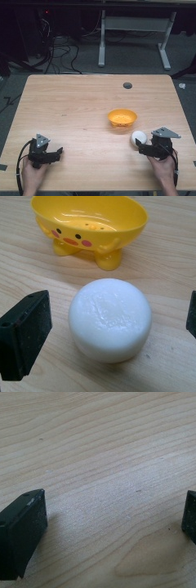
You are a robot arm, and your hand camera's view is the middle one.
1. I'm about to grab the white soap at 109,318. How wide is it? Answer in mm.
60
2. What's the camera depth reading for the yellow soap dish at 90,223? Answer in mm.
214
3. Compute the norm of the vector from the yellow soap dish at 90,223 to the white soap at 109,318. Answer in mm.
137
